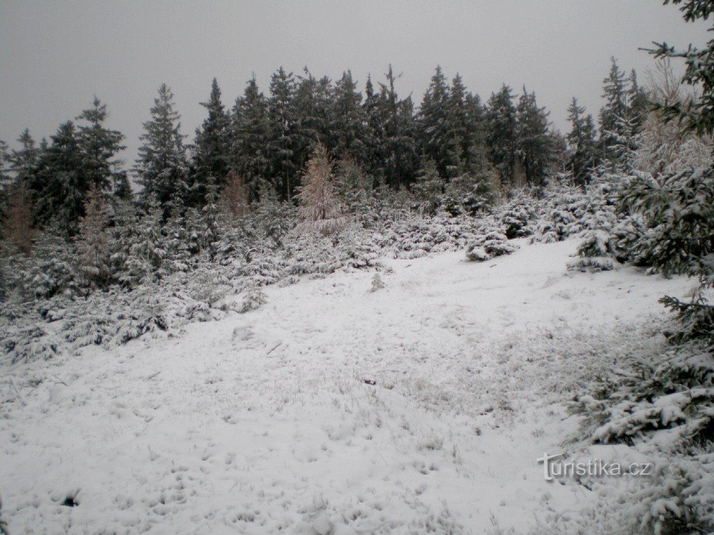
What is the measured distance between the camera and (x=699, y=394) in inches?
145

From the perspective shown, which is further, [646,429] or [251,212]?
[251,212]

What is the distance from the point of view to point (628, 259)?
1127cm

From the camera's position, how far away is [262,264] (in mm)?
20359

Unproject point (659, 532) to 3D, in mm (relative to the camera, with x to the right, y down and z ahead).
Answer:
(2499, 2190, 2760)

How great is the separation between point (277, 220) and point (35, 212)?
31.0 meters

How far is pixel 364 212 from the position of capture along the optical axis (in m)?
29.1

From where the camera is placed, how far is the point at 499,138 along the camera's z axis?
45.5 m

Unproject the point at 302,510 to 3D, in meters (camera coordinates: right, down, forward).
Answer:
(-0.71, 3.19, 4.37)

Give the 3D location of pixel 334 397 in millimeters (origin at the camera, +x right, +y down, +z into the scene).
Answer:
(-468, 2765, 7086)

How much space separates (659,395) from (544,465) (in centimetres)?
172

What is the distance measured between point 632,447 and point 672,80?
26161 millimetres

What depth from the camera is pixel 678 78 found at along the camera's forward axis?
1964 cm

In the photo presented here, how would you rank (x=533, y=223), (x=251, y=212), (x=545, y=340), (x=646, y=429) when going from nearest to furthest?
(x=646, y=429), (x=545, y=340), (x=533, y=223), (x=251, y=212)

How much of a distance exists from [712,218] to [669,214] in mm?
582

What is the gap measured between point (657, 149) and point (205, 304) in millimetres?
25780

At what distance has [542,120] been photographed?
147 ft

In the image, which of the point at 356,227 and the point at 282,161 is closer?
the point at 356,227

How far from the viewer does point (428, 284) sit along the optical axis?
595 inches

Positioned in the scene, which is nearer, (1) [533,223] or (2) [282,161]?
(1) [533,223]

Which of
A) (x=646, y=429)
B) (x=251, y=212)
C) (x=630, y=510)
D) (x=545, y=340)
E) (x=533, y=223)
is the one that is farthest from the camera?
(x=251, y=212)

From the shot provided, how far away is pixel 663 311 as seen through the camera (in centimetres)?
827

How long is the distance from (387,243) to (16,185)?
4631 centimetres
